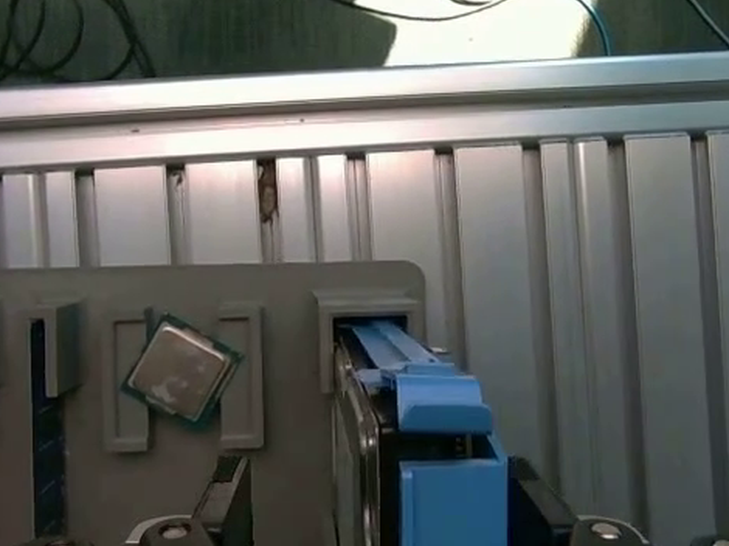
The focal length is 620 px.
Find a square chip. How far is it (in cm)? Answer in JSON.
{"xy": [177, 366], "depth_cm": 25.0}
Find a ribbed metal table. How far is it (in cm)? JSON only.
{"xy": [652, 261], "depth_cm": 28.2}
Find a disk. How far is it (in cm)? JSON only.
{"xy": [435, 425], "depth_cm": 11.7}
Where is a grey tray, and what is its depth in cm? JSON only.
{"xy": [78, 300], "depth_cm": 25.8}
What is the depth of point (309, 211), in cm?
27.5
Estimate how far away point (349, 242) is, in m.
0.275
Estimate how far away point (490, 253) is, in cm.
27.9
